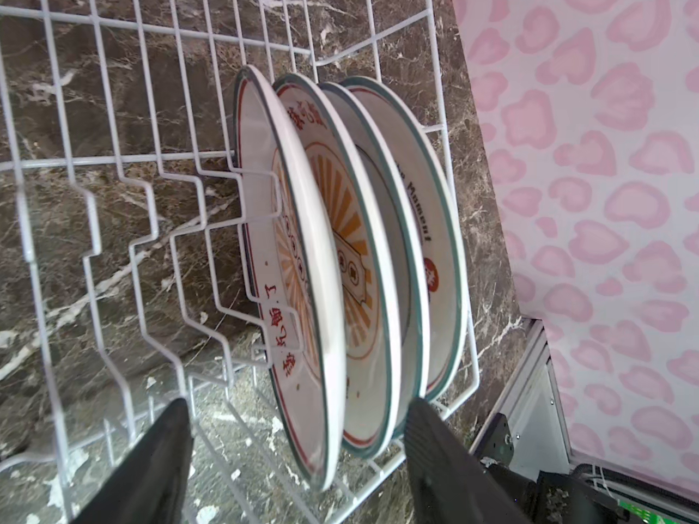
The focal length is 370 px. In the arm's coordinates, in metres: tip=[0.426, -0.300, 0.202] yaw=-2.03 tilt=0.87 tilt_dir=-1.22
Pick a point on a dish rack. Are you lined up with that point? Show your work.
Dish rack: pixel (326, 505)
Going straight down, the gripper lands at: (117, 321)
Gap right in the image ≈ 0.190 m
Gap up in the image ≈ -0.177 m
Image right, in the arm's axes = (cos(yaw), sin(yaw)) = (cos(-2.03), sin(-2.03)) = (-0.443, -0.896)
Image up, in the arm's axes = (-sin(yaw), cos(yaw)) = (0.896, -0.443)
Move = gap right * image right + gap up * image up = 0.190 * (-0.443, -0.896) + (-0.177) * (0.896, -0.443) = (-0.243, -0.092) m
Target = tip + move = (0.426, -0.300) + (-0.243, -0.092) = (0.183, -0.392) m
Distance to move = sqrt((-0.243)^2 + (-0.092)^2) = 0.260 m
Lined up (within 0.02 m)? 0.260 >= 0.02, so no
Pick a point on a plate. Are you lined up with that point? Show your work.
Plate: pixel (399, 126)
Going straight down, the gripper lands at: (117, 321)
Gap right in the image ≈ 0.080 m
Gap up in the image ≈ 0.096 m
Image right, in the arm's axes = (cos(yaw), sin(yaw)) = (cos(-2.03), sin(-2.03)) = (-0.443, -0.896)
Image up, in the arm's axes = (-sin(yaw), cos(yaw)) = (0.896, -0.443)
Move = gap right * image right + gap up * image up = 0.080 * (-0.443, -0.896) + 0.096 * (0.896, -0.443) = (0.051, -0.114) m
Target = tip + move = (0.426, -0.300) + (0.051, -0.114) = (0.477, -0.414) m
Distance to move = sqrt(0.051^2 + (-0.114)^2) = 0.125 m
Lined up (within 0.02 m)? 0.125 >= 0.02, so no
